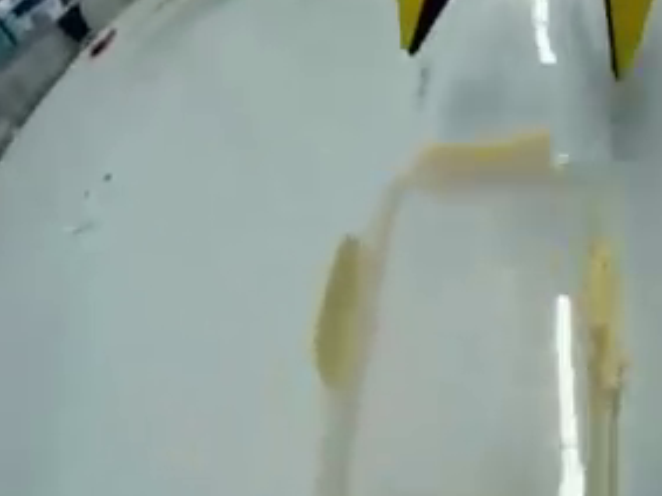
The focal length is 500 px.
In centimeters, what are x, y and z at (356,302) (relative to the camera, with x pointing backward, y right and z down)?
(-22.3, 1.2, 2.5)

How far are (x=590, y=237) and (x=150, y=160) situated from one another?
36.2 centimetres

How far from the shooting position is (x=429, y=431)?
0.568 feet

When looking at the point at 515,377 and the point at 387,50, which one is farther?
the point at 387,50

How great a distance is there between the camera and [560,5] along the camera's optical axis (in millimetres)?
323

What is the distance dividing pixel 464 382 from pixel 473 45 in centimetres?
24.6

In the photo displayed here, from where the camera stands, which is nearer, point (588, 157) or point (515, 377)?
point (515, 377)

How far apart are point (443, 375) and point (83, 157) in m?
0.513

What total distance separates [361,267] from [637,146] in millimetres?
151

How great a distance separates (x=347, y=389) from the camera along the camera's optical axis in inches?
7.84

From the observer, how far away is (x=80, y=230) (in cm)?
41.3

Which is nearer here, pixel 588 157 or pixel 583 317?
pixel 583 317

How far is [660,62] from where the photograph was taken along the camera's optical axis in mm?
247

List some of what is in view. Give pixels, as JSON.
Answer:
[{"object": "clear plastic food container", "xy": [471, 384]}]

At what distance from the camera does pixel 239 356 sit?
0.779ft

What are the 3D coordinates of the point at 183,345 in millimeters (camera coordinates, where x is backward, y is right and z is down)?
(-261, -82, 48)

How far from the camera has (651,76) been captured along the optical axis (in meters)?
0.241

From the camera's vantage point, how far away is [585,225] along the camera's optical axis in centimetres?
19.6
